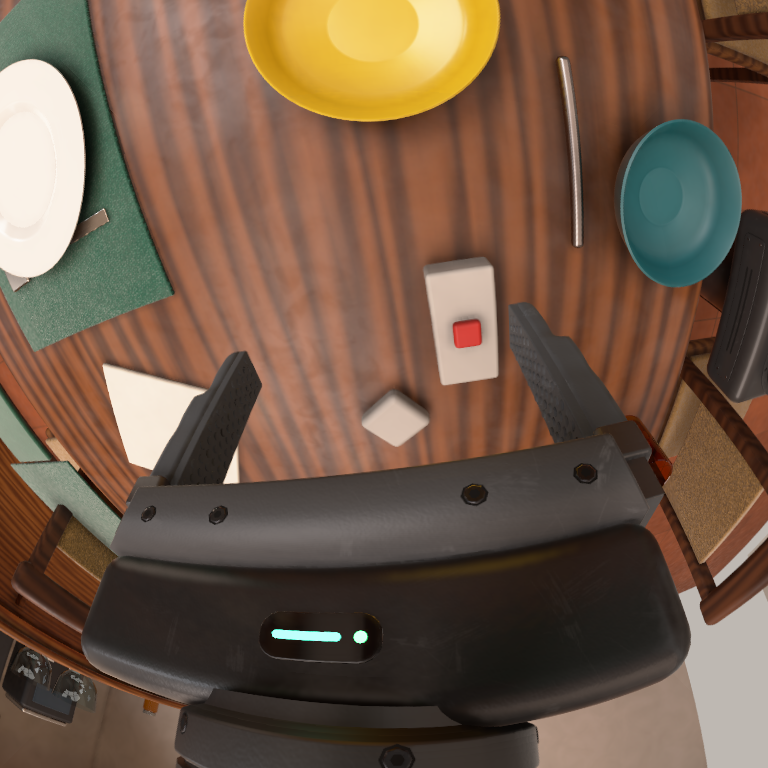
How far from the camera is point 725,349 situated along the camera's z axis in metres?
0.357

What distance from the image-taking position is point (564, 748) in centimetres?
202.0

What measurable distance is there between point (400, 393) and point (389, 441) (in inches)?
2.52

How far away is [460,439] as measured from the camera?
45.9 centimetres

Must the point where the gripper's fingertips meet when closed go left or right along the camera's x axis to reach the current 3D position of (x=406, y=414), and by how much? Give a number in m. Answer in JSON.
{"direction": "right", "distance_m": 0.028}

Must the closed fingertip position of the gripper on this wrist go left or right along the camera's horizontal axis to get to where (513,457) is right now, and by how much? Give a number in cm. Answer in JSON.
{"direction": "right", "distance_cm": 2.7}

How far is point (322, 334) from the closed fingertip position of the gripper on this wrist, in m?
0.228

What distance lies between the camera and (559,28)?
184 mm

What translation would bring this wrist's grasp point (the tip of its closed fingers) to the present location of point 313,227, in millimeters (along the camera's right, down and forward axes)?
(-59, -122, 152)

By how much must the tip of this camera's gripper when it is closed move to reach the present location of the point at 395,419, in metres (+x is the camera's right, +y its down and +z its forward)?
(0.016, 0.055, 0.256)

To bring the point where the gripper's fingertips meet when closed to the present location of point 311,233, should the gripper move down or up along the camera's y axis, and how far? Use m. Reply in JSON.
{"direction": "up", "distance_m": 0.118}

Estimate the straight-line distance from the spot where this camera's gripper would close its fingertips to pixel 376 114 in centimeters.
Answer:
18.6

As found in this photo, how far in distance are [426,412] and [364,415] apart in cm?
7.0

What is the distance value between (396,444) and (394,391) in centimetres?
7.0

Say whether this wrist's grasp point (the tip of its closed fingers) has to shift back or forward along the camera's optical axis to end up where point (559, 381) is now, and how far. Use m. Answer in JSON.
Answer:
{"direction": "back", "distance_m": 0.055}

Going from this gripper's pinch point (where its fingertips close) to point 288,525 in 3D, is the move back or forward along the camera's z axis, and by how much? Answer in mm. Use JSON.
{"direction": "back", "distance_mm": 90}

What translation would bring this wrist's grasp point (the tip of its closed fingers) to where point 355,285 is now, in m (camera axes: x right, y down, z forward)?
(-0.023, -0.076, 0.186)

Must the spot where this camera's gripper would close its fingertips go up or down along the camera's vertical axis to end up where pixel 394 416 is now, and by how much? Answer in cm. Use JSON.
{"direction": "down", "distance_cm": 5.1}

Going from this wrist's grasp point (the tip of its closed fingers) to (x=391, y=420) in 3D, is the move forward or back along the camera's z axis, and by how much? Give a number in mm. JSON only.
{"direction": "forward", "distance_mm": 257}

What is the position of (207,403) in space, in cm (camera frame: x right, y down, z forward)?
(-6.4, 0.7, 12.5)
